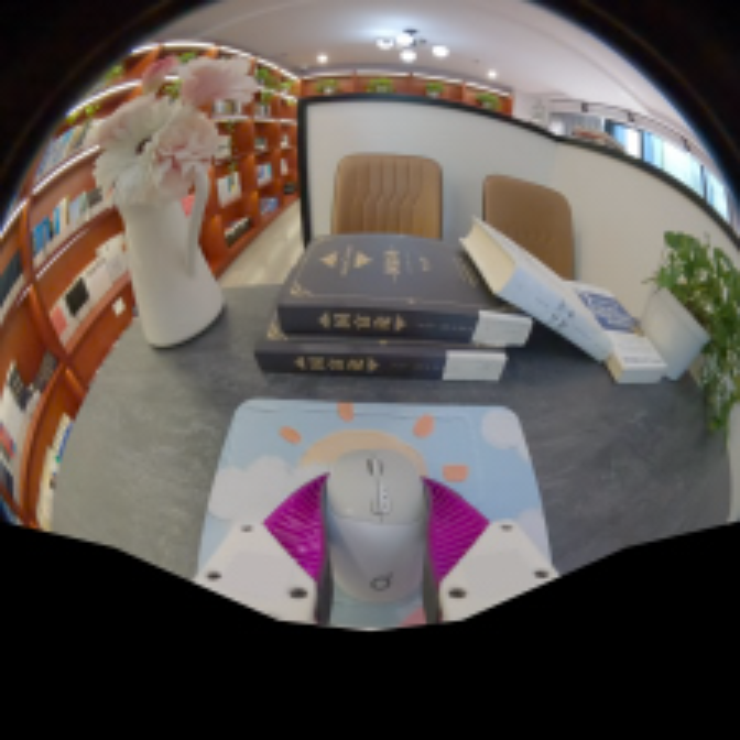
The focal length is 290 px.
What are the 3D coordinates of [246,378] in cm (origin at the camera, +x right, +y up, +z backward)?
(-12.3, -0.9, -26.7)

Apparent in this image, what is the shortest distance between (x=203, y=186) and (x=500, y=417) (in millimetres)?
349

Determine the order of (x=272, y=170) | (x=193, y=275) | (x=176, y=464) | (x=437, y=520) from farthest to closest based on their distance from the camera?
1. (x=272, y=170)
2. (x=193, y=275)
3. (x=176, y=464)
4. (x=437, y=520)

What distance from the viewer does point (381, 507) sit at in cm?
11.6

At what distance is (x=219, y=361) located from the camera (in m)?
0.282

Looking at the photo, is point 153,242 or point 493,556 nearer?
point 493,556

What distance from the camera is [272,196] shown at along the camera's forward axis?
3.108 m

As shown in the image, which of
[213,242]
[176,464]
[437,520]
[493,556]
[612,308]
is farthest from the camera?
[213,242]

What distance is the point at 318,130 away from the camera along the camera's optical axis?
2.799 ft

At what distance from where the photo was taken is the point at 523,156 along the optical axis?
2.826 feet

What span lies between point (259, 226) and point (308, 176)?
1.992 metres

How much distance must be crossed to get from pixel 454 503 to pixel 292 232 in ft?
10.706

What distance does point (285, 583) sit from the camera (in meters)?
0.065

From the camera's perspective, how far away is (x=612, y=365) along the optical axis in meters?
0.274

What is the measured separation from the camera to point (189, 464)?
19.9 cm

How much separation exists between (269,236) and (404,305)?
3070 mm

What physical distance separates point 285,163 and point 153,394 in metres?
4.326

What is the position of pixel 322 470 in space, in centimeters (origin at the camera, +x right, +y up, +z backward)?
(-3.6, -7.5, -20.3)

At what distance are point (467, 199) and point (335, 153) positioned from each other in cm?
59.7

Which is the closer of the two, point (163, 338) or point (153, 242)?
point (153, 242)

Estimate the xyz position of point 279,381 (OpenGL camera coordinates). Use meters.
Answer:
(-0.086, -0.012, -0.264)

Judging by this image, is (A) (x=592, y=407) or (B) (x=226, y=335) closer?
(A) (x=592, y=407)

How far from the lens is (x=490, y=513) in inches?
6.98
